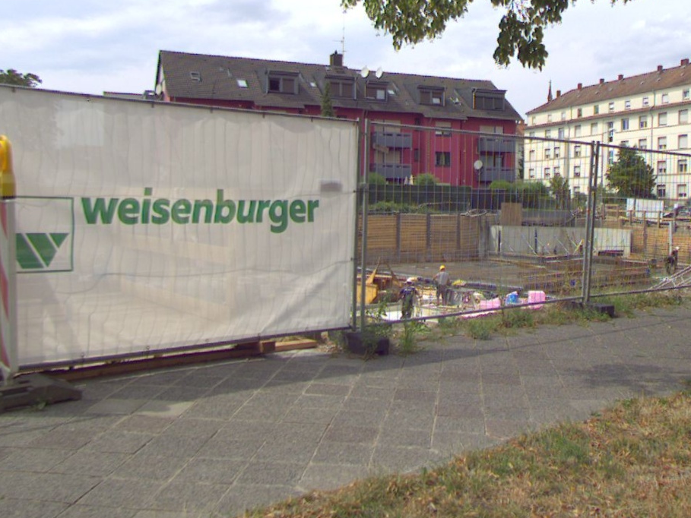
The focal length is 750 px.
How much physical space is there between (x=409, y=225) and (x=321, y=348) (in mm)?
30965

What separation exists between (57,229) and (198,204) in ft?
3.36

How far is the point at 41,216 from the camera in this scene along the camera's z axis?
202 inches

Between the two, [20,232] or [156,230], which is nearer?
[20,232]

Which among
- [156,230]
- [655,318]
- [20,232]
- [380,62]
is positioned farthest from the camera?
[380,62]

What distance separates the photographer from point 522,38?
5649 mm

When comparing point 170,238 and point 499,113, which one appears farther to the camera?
point 499,113

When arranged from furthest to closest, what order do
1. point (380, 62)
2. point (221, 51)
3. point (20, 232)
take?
point (380, 62)
point (221, 51)
point (20, 232)

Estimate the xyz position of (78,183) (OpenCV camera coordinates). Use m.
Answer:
(-1.81, -0.50, 5.26)

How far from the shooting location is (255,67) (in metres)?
66.6

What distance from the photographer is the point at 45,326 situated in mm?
5227

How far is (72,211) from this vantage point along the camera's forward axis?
5262mm

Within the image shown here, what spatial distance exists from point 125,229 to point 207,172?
2.42 feet

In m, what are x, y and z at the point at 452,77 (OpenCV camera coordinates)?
(10.97, -17.82, 75.69)

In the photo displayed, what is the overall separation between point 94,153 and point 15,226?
0.69m

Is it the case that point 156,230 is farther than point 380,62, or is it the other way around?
point 380,62

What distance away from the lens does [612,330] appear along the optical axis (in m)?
7.57

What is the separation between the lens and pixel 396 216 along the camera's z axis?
51919 millimetres

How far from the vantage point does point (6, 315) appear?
498 centimetres

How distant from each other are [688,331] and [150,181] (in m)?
5.44

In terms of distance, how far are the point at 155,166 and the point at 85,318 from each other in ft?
3.70

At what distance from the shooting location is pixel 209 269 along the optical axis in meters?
5.91

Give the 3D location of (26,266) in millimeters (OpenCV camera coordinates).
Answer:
(-2079, 44, 5100)
